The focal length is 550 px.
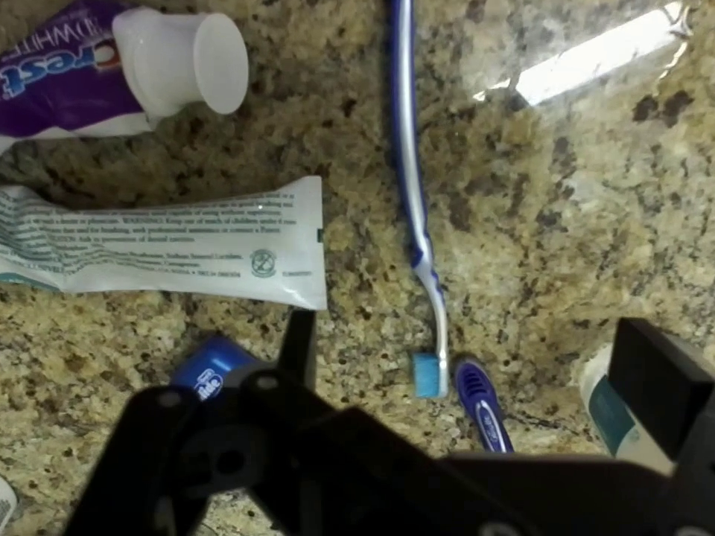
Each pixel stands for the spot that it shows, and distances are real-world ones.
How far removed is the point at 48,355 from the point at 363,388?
0.508ft

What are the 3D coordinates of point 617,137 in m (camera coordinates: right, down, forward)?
(0.101, -0.051, 0.211)

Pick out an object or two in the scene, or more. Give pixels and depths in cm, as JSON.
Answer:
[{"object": "blue floss box", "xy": [212, 365], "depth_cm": 25.0}, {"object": "toothbrush", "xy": [410, 164], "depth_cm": 21.3}]

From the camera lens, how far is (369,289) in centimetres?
24.8

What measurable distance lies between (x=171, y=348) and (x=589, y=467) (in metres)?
0.216

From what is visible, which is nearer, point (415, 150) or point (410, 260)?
point (415, 150)

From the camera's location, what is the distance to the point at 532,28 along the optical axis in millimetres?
194

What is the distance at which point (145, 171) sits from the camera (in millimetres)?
224

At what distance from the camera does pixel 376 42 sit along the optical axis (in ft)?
0.649

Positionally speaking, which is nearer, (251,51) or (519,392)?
(251,51)

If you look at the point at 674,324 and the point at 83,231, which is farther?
the point at 674,324

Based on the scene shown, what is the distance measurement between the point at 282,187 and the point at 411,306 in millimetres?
82

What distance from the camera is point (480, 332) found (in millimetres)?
256

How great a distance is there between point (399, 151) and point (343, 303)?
7.6 cm

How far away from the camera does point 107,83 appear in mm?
193

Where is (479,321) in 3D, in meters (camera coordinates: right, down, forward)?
(0.057, 0.025, 0.253)

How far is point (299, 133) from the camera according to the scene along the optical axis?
0.215 metres

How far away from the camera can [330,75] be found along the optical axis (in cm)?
20.4
